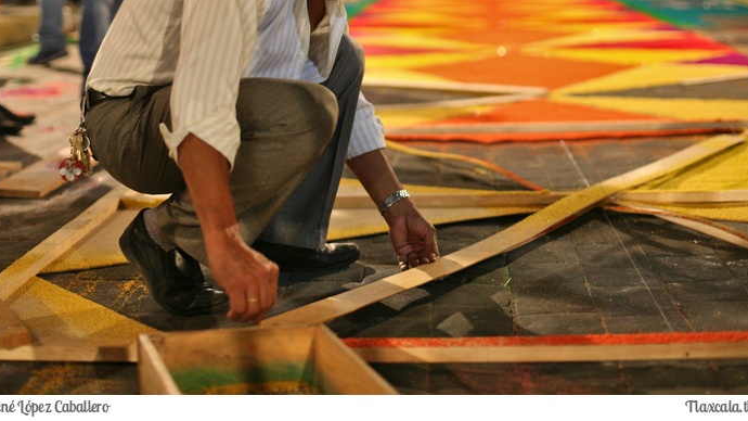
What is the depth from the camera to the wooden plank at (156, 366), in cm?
198.3
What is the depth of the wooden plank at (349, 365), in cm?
205.5
